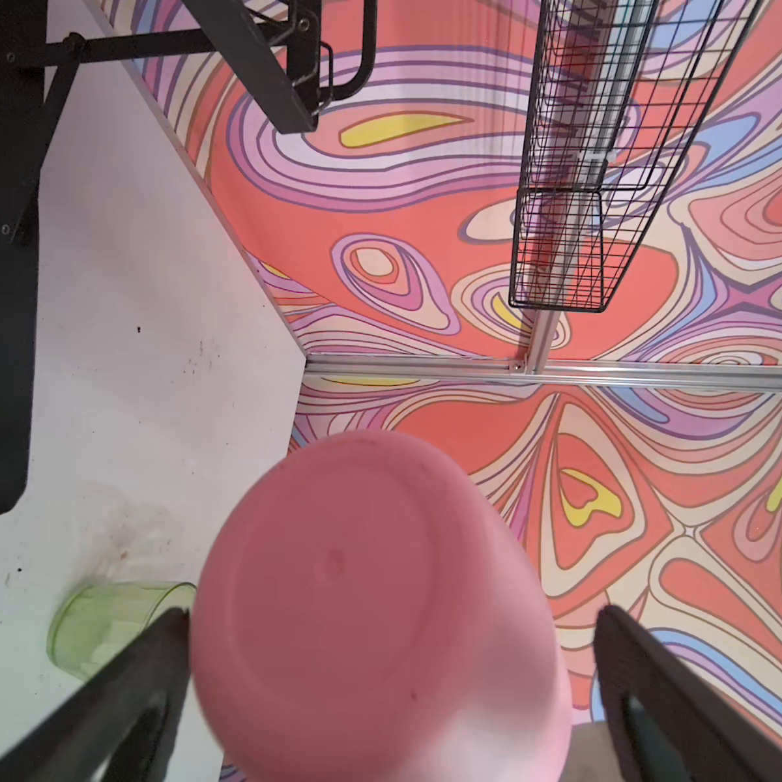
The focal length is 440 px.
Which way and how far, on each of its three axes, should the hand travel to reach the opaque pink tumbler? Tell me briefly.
Approximately 1.4 cm left, 1.9 cm up and 1.1 cm back.
